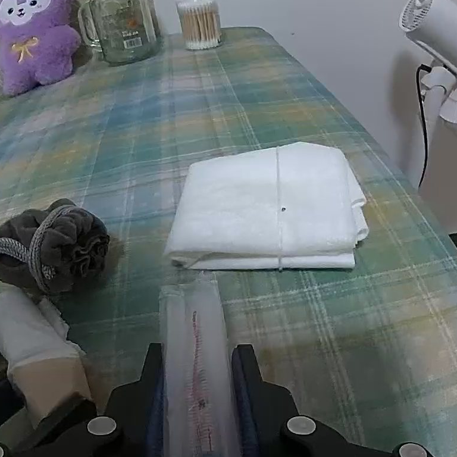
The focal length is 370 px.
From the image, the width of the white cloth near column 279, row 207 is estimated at 9.1 cm.
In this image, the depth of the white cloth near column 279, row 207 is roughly 16.3 cm.
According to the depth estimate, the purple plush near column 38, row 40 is 43.2 cm from the camera.
